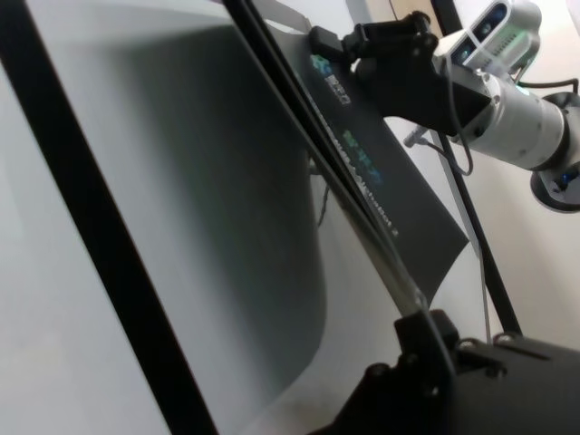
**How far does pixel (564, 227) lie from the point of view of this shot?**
Approximately 1.41 meters.

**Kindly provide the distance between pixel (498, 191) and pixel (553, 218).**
Approximately 0.15 meters.

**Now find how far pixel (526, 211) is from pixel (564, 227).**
Approximately 0.10 meters.

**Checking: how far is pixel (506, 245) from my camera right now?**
Approximately 1.48 meters.

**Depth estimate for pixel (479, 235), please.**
Approximately 1.34 meters.

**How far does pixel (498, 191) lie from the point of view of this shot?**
Approximately 1.47 meters.

